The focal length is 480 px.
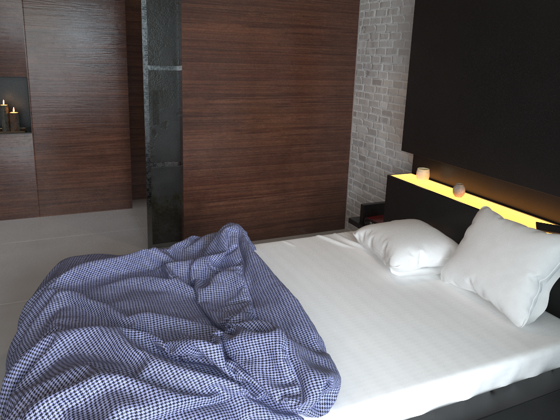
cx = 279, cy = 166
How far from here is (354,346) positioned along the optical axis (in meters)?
1.93

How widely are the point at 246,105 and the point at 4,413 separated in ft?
9.05

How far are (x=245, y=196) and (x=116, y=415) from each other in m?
2.76

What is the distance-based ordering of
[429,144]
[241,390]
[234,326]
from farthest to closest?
[429,144], [234,326], [241,390]

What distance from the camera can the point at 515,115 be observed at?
2532 millimetres

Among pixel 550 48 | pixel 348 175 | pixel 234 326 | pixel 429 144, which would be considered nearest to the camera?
pixel 234 326

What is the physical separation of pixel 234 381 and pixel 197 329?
12.8 inches

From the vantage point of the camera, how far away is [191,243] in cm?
264

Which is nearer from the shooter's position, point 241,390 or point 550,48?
point 241,390

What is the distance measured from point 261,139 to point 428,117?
1.40 metres

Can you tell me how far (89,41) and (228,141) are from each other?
1.71 meters

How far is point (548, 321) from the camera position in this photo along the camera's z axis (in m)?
2.17

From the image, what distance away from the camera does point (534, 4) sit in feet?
7.85

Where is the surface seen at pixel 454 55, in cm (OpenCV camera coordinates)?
(104, -67, 290)

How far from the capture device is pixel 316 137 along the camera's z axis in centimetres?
418

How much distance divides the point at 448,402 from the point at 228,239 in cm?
122

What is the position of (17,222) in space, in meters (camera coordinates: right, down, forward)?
(-2.39, 0.50, 4.39)

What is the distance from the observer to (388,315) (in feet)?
7.13

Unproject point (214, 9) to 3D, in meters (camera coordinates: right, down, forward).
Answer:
(-0.48, -1.17, 3.58)

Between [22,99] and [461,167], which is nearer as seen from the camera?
[461,167]

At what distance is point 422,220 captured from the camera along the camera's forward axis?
308cm

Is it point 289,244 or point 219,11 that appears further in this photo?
point 219,11

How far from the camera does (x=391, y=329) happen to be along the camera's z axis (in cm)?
206
